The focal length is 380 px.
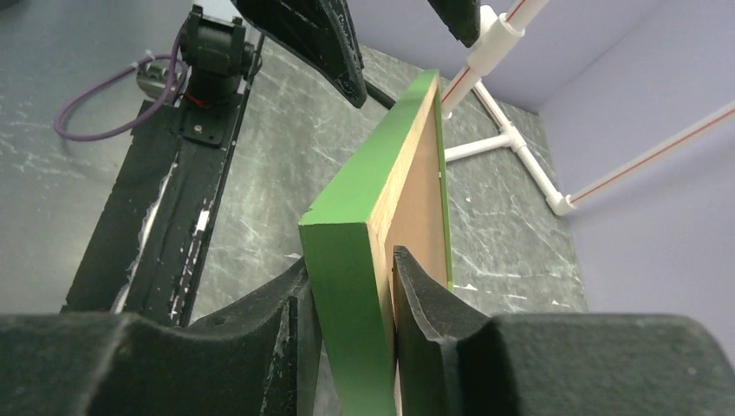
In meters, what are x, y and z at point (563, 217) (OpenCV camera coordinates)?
(0.422, 0.024, 0.834)

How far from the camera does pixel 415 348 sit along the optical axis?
0.221 ft

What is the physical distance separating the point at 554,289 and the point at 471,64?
49.2 cm

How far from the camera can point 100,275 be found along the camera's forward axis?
16.61 inches

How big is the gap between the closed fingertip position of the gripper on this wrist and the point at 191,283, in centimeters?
39.2

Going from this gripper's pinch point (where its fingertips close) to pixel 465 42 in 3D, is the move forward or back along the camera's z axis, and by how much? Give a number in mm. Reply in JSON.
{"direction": "forward", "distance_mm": 89}

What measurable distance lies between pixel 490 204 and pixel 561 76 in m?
0.419

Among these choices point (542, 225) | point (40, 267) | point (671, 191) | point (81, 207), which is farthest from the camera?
point (542, 225)

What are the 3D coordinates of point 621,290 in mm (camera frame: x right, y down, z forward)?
(460, 157, 695)

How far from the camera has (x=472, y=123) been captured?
0.848m

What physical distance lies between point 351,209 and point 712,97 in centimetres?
79.5

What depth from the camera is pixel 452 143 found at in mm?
788

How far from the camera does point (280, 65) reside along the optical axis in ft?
2.247

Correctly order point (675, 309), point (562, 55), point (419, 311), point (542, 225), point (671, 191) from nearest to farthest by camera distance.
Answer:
point (419, 311)
point (675, 309)
point (671, 191)
point (542, 225)
point (562, 55)

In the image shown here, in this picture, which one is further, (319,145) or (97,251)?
(319,145)

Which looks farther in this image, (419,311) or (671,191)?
(671,191)

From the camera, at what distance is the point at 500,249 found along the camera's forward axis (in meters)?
0.710

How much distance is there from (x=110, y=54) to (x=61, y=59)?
0.197 feet

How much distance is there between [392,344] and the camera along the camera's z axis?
117 mm

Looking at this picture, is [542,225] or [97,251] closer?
[97,251]

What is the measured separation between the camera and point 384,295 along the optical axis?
11.1 centimetres

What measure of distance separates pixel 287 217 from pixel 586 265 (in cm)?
61.5

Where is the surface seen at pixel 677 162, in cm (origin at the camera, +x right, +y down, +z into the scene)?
(53.5, -7.7, 65.6)

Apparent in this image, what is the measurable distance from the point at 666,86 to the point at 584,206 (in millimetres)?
269

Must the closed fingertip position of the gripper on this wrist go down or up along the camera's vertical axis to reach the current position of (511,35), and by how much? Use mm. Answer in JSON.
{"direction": "up", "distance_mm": 199}

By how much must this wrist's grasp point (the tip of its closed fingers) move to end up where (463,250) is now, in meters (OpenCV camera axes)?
(0.164, 0.059, 0.520)

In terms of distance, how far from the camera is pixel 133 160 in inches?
19.47
